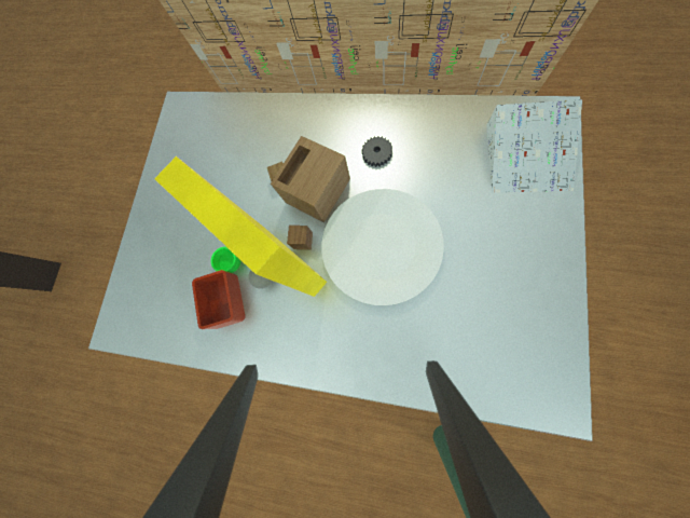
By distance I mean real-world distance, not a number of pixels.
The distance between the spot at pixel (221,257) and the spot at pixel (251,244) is 0.283m.
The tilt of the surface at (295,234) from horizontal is 0°.
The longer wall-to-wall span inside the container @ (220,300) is 0.077m.
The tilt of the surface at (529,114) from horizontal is 21°.
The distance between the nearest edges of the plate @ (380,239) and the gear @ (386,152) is 0.050m.
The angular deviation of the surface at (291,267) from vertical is 0°.
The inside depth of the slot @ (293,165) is 0.025m.
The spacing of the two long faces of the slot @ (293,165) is 0.022m.
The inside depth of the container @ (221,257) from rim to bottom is 0.019m.
